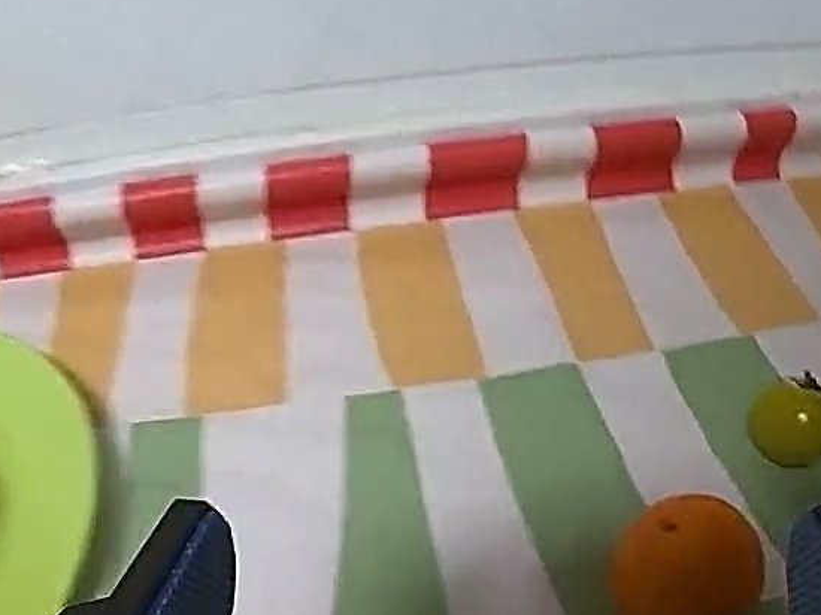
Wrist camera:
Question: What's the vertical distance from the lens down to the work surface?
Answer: 21.9 cm

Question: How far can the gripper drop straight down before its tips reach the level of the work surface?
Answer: 11.6 cm

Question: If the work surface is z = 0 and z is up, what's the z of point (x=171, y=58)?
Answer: 8.4 cm

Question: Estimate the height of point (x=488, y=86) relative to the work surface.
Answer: 5.3 cm

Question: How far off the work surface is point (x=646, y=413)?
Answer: 0.0 cm

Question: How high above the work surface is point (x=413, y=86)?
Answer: 5.6 cm

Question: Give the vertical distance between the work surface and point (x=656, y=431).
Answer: 0.0 cm

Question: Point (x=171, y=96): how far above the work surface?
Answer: 6.6 cm

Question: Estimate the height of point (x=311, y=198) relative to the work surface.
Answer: 1.9 cm

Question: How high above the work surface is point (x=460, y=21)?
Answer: 8.5 cm

